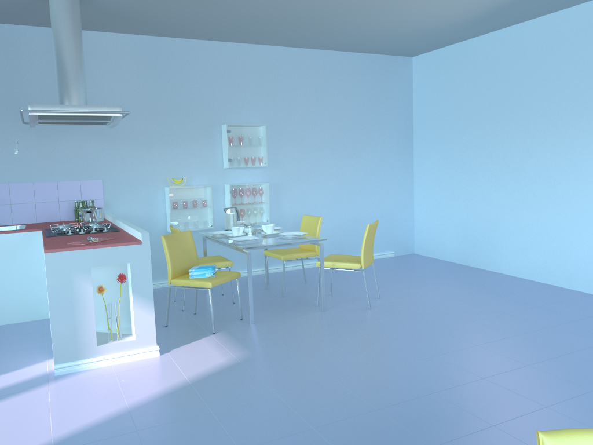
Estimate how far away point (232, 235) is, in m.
4.485
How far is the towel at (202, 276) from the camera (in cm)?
394.5
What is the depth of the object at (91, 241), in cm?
328.4
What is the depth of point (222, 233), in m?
4.655
